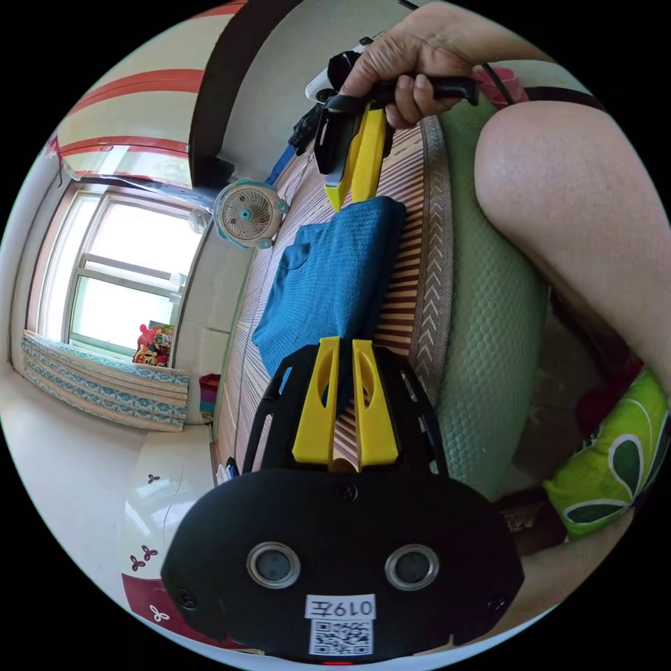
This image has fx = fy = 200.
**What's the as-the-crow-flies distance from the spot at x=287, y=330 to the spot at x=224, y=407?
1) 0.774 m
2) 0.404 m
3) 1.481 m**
3) 1.481 m

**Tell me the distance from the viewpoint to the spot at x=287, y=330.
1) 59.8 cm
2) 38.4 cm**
2) 38.4 cm

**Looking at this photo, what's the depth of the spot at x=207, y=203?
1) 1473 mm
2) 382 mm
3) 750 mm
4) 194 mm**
1) 1473 mm

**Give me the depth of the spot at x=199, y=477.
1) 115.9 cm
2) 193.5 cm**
1) 115.9 cm

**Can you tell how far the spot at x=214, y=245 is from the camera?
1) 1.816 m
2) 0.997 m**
1) 1.816 m

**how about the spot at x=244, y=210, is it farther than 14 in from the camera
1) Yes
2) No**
1) Yes

